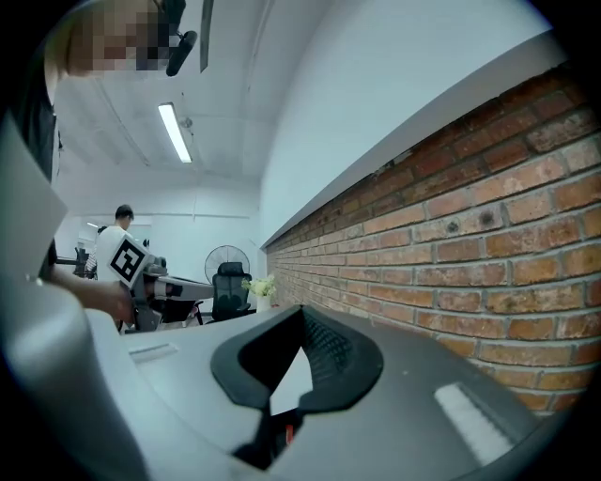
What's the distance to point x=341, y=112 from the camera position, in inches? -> 16.2 in.
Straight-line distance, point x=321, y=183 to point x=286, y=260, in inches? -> 43.2 in.
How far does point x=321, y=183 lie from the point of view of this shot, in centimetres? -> 55.7 cm.
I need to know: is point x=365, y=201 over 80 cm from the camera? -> No.
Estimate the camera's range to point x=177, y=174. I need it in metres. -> 2.495 m.
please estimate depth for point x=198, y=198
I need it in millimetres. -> 2635 mm.
